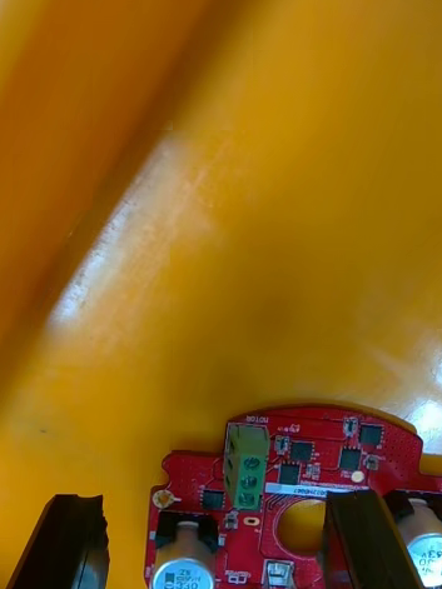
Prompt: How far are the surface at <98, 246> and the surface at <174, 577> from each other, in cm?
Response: About 8.5 centimetres apart.

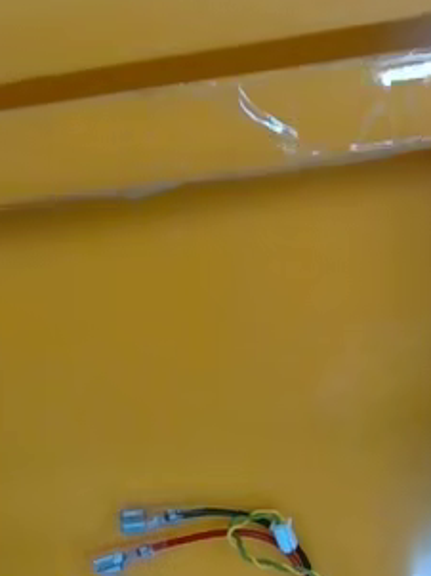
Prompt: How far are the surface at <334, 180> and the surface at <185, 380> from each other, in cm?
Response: About 6.5 centimetres apart.

